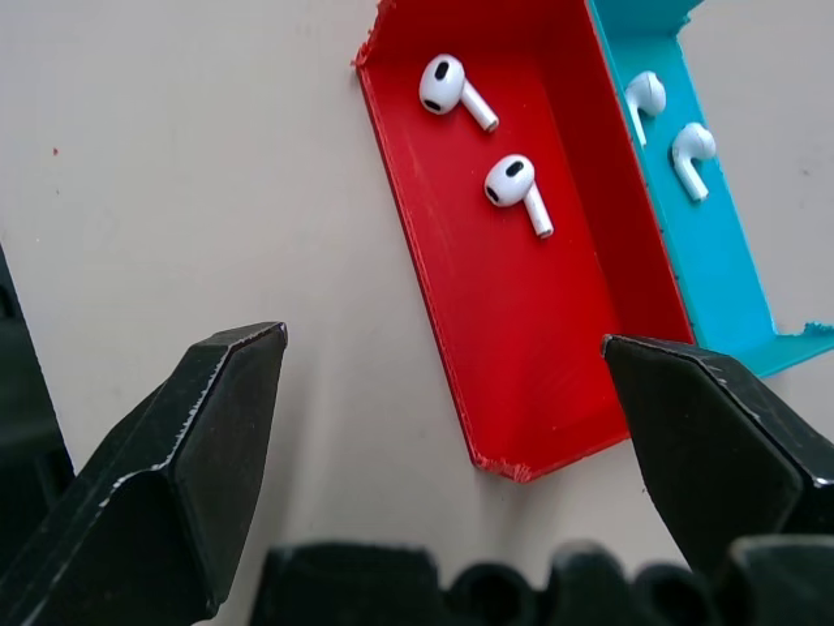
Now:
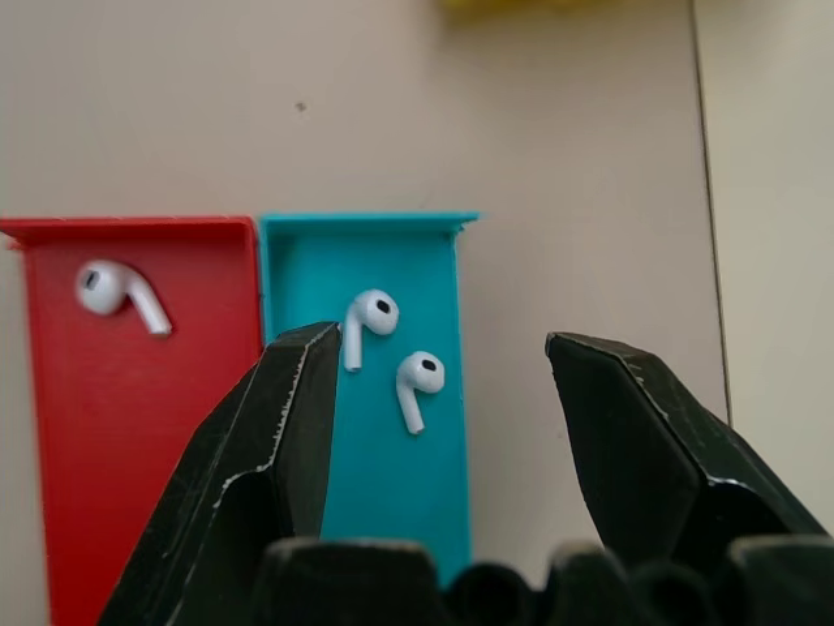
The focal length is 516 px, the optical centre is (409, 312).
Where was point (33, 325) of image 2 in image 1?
[388, 129]
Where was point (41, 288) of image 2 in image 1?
[387, 97]
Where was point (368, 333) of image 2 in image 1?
[642, 115]
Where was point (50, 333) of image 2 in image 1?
[404, 134]
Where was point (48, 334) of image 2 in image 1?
[403, 135]
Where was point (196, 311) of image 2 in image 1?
[513, 104]
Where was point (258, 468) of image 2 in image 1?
on the gripper
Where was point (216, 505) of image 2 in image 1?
on the gripper
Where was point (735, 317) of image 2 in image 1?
out of view
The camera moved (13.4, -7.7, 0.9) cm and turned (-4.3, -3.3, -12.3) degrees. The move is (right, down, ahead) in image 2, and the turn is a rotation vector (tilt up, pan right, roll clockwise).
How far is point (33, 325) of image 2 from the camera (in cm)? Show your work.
Same point in image 1: (388, 129)
Lens distortion: small
Corrected for the turn = (388, 129) rotated by (4.3, 3.3, 12.3) degrees = (462, 87)
Parallax in x = 462 - 33 = 429 px
Pixels from centre = 462 - 409 = 53 px
Depth = (focal length · move right - pixels from centre · move ahead) / parallax = (516 · 13.4 - 53 · 0.9) / 429 = (6914.4 - 47.7) / 429 = 6866.7 / 429 = 16.0 cm
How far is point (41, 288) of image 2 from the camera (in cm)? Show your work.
Same point in image 1: (387, 97)
Lens distortion: small
Corrected for the turn = (387, 97) rotated by (4.3, 3.3, 12.3) degrees = (469, 53)
Parallax in x = 469 - 41 = 428 px
Pixels from centre = 469 - 409 = 60 px
Depth = (focal length · move right - pixels from centre · move ahead) / parallax = (516 · 13.4 - 60 · 0.9) / 428 = (6914.4 - 54) / 428 = 6860.4 / 428 = 16.0 cm
